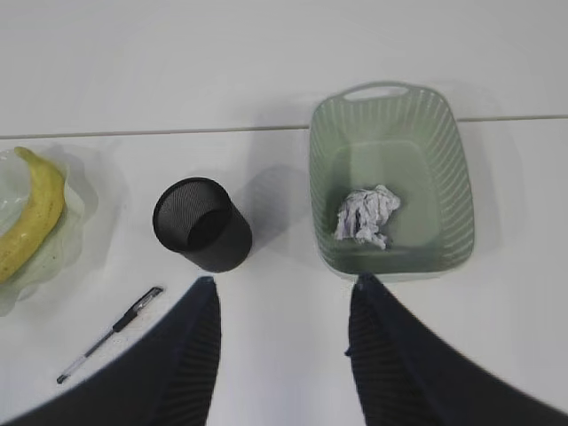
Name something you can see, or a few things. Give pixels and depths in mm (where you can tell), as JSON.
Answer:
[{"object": "waste paper", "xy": [366, 215], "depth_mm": 478}, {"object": "mesh pen holder", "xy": [201, 224]}, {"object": "basket", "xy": [461, 195], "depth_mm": 443}]

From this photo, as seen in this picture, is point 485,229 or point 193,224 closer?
point 485,229

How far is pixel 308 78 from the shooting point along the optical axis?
60.1 centimetres

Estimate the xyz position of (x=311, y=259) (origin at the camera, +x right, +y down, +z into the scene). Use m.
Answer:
(0.030, 0.074, 0.508)

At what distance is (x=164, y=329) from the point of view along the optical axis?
0.09 meters

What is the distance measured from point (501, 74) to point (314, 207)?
1.012 ft

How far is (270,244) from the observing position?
52.3cm

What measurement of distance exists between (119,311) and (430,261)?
1.201 ft

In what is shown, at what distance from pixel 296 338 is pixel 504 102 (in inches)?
14.94

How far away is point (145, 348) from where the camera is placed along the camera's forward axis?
81 millimetres

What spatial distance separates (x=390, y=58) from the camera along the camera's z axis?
1.938ft

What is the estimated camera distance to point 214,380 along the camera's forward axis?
10.9cm

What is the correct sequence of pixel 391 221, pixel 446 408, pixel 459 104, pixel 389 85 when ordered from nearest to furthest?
pixel 446 408
pixel 389 85
pixel 391 221
pixel 459 104

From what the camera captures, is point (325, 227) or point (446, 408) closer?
point (446, 408)

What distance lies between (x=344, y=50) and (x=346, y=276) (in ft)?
1.12

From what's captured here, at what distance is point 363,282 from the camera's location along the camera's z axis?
111mm

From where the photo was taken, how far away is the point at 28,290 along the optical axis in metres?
0.55

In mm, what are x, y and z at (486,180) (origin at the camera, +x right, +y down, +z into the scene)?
(233, -18, 508)
